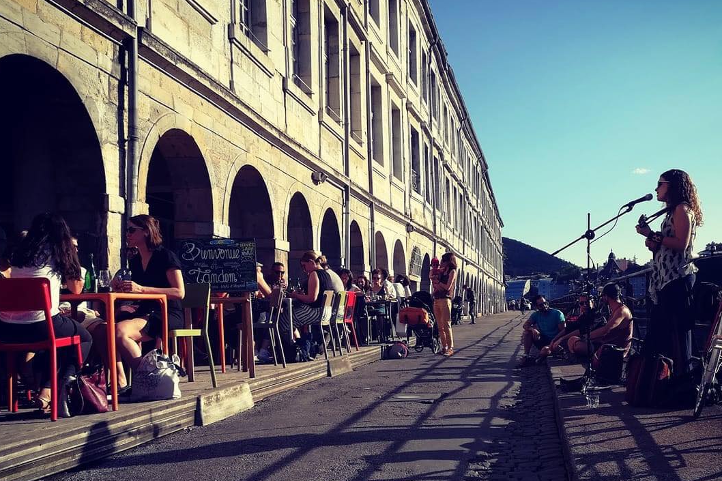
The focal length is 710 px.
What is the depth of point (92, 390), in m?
5.34
